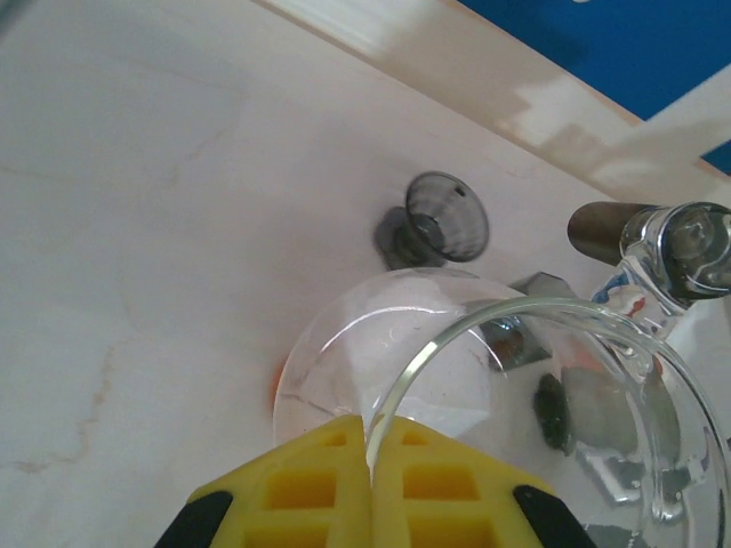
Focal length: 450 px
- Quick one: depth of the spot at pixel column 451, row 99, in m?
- I'd say 0.676 m.
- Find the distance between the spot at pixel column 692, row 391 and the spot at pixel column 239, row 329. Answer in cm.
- Close to 35.5 cm.
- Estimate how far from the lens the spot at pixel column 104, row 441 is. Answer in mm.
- The depth is 329 mm.
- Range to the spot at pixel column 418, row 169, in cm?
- Maybe 59.0 cm.
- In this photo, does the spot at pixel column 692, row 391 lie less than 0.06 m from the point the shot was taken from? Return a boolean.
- false
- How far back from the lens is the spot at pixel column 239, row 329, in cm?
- Looks like 40.5 cm.
